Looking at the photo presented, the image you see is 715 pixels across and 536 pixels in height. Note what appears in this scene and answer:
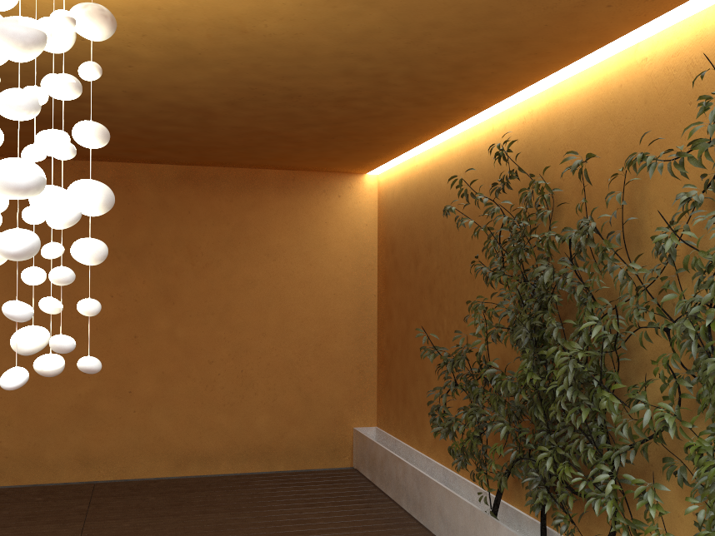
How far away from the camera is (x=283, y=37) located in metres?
3.56

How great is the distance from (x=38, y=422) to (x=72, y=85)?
17.3ft

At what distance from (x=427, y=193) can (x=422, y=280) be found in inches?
29.3

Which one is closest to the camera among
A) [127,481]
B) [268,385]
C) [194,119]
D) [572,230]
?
[572,230]

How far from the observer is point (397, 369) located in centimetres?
697

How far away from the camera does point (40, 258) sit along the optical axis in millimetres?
6723

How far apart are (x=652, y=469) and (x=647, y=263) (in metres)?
0.97

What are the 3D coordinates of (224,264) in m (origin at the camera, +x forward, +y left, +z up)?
(7.19, 1.30, 0.04)

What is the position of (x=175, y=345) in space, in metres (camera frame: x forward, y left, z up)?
(7.03, 1.75, -0.75)

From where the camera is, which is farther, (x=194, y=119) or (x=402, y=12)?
(x=194, y=119)

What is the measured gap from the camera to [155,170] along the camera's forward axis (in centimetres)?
703

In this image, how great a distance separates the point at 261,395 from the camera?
7247 mm

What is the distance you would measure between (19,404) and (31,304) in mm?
927

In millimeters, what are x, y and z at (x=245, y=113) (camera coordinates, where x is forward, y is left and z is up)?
(5064, 768, 1058)

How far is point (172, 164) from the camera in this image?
23.1 ft

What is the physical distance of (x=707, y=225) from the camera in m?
2.83

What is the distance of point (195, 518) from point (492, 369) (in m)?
2.98

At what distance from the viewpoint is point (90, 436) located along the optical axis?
6792 mm

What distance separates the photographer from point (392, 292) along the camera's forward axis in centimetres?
714

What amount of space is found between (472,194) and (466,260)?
873 millimetres

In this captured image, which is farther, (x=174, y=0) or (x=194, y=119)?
(x=194, y=119)

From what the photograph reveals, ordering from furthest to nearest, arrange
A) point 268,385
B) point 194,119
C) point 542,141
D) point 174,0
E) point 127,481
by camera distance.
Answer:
point 268,385 > point 127,481 > point 194,119 > point 542,141 > point 174,0

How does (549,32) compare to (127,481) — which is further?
(127,481)
